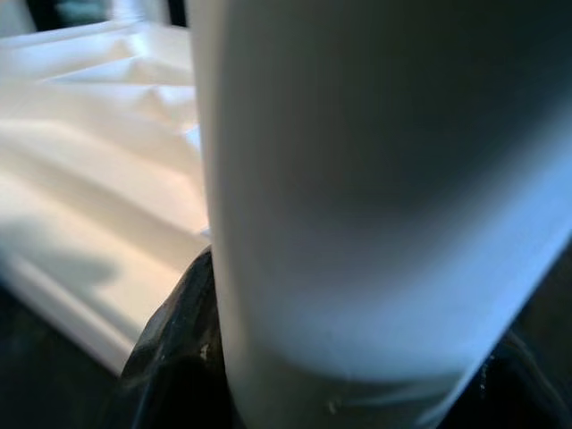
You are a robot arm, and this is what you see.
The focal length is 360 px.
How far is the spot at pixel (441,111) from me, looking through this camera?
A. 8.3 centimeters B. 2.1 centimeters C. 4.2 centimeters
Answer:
C.
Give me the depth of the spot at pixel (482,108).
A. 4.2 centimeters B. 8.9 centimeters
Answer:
A.
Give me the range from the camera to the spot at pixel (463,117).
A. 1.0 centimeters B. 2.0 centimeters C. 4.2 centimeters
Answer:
C.
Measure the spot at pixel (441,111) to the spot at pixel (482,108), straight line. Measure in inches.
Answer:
0.2 inches
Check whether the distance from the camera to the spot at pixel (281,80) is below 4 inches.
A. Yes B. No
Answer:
A.
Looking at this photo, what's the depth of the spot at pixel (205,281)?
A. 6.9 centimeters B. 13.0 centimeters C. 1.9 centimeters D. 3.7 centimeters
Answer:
A.
